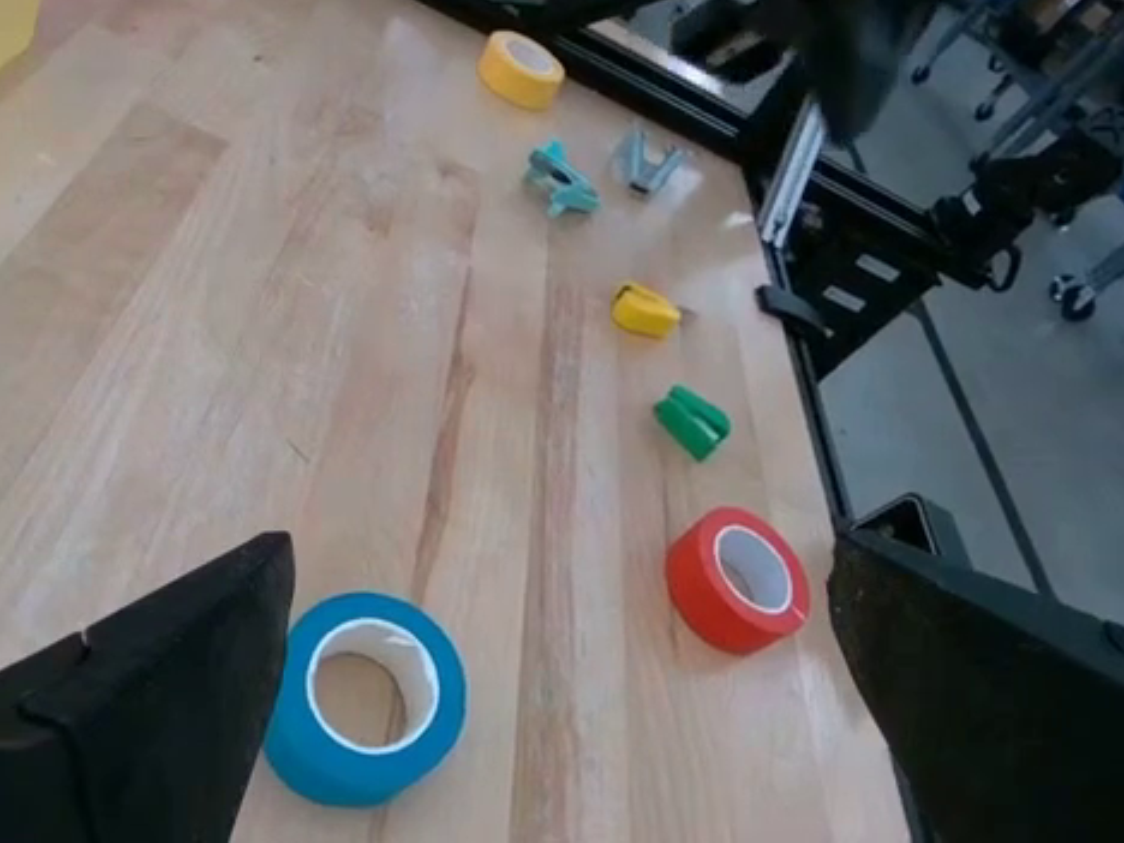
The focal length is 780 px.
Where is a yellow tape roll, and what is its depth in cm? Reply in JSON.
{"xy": [519, 70], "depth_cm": 55.4}
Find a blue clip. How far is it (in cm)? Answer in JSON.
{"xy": [575, 195], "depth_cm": 49.8}
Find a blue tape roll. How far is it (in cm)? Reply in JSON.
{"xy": [339, 772], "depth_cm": 21.8}
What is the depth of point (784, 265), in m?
0.601
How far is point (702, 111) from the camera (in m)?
0.676
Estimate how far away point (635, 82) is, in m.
0.649
